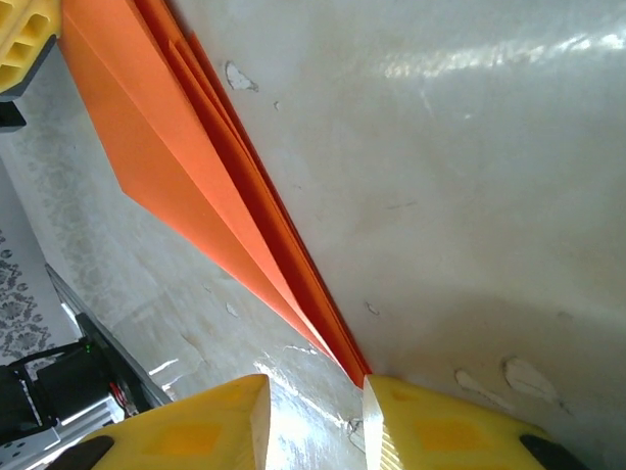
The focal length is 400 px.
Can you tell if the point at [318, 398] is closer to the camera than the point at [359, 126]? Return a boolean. false
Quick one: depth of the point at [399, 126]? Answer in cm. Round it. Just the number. 6
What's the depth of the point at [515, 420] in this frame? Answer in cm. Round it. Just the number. 7
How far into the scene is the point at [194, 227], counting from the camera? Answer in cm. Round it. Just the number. 14
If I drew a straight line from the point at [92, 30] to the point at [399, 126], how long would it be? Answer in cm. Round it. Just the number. 13
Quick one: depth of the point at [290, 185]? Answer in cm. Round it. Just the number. 9
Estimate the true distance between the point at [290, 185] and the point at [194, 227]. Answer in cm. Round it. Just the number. 6
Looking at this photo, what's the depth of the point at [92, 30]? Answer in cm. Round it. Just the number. 14
